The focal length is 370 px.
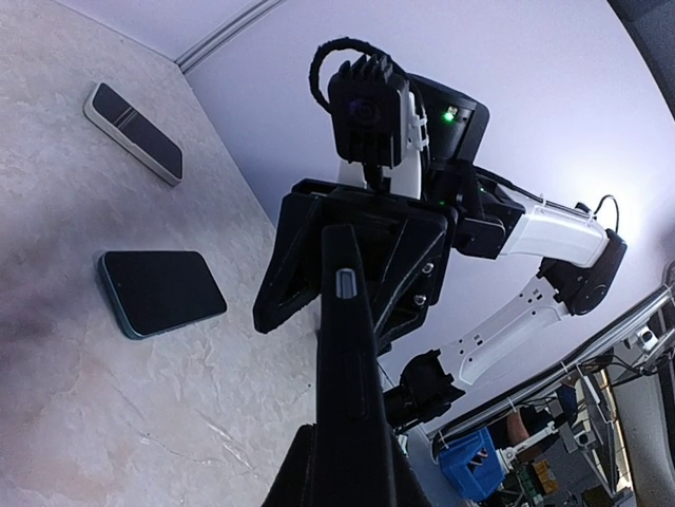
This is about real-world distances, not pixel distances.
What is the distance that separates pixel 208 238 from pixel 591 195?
0.73m

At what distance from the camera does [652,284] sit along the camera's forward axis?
0.66 metres

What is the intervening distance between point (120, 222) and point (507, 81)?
71.6cm

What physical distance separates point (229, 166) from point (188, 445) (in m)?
0.50

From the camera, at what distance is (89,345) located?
0.20 m

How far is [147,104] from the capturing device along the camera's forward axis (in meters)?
0.44

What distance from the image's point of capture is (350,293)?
0.10m

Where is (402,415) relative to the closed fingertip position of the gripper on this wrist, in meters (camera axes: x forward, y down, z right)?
(0.429, 0.193, 0.095)

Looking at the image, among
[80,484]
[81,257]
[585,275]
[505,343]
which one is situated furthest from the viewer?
[505,343]

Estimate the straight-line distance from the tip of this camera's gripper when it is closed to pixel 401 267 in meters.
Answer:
0.10

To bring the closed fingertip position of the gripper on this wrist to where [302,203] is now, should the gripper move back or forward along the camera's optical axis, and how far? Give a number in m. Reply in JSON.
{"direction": "forward", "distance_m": 0.107}

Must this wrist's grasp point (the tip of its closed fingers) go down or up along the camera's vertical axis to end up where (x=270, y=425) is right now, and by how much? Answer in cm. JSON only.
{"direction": "down", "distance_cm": 11.4}

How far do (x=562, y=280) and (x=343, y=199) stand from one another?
0.40 metres

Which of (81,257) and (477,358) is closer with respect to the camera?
(81,257)

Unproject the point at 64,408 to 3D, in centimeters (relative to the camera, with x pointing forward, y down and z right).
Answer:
(15.6, 8.6, -15.2)

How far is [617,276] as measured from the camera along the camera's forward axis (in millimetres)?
669

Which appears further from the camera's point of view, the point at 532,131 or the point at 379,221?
the point at 532,131

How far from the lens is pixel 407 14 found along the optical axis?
651mm

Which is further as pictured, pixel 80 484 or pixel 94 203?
pixel 94 203

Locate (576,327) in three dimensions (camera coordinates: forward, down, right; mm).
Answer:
(703, 164, 529)

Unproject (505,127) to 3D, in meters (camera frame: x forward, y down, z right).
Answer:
(0.662, -0.252, 0.332)

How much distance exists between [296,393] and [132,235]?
252 mm

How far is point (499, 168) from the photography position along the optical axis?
677mm

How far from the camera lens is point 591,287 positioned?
419mm

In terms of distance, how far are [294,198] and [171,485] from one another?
0.20 metres

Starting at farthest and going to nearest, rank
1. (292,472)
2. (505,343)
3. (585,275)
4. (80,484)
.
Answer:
(505,343), (585,275), (80,484), (292,472)

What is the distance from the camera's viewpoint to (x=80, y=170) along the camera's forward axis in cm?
26.6
